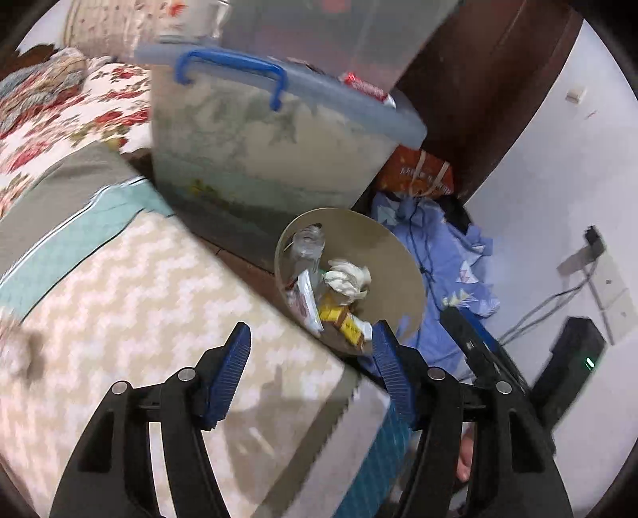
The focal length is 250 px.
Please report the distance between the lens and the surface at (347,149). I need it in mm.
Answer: 273 millimetres
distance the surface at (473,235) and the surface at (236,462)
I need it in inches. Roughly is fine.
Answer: 34 inches
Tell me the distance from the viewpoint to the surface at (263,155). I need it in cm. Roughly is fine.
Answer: 30 centimetres
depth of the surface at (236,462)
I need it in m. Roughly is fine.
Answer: 0.13 metres
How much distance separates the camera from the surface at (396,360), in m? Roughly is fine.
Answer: 0.09 metres
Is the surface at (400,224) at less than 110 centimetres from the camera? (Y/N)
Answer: Y
